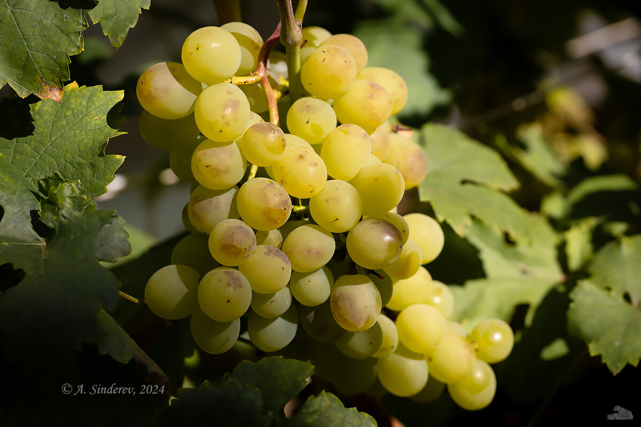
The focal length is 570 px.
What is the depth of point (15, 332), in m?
0.161
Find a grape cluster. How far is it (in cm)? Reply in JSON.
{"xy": [313, 237], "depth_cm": 18.4}
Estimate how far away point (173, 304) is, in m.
0.181
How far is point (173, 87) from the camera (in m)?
0.180
